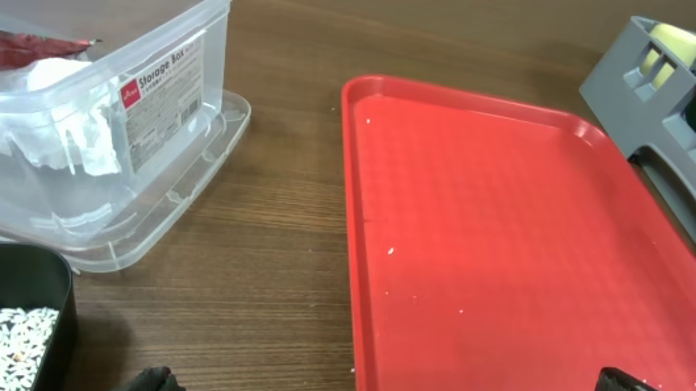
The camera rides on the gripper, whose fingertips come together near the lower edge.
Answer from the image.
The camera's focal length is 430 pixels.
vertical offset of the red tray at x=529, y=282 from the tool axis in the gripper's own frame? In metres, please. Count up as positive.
-0.092
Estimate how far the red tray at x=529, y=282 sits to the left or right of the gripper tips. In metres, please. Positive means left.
-0.101
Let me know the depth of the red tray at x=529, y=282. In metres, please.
0.307
